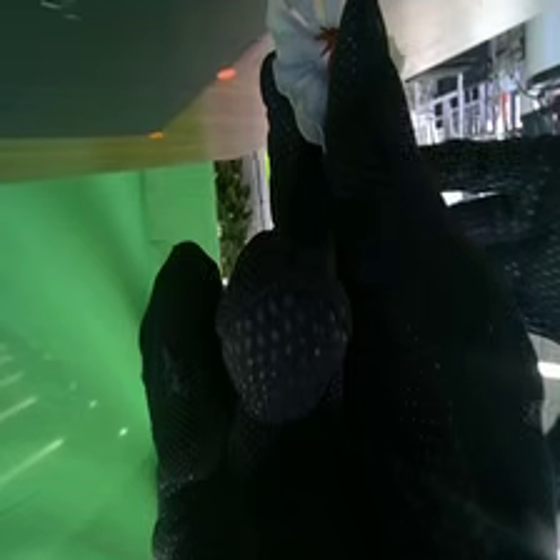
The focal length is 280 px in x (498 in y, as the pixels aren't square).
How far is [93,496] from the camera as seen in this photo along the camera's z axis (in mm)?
845

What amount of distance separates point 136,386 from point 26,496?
296 millimetres

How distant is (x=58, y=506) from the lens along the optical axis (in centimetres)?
78.6

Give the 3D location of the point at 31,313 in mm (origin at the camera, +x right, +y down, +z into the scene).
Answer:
(-655, 52, 728)

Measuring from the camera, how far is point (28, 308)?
723 mm

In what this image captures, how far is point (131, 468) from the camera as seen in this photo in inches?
36.27

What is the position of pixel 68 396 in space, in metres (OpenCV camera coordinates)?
(-0.606, 0.188, 0.793)

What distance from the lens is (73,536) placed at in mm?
810

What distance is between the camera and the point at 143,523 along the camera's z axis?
0.954 meters

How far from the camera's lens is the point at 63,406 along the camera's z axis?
2.576 feet

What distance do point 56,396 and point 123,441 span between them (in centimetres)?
20.6

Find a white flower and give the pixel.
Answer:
(298, 68)

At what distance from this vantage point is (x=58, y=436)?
780mm
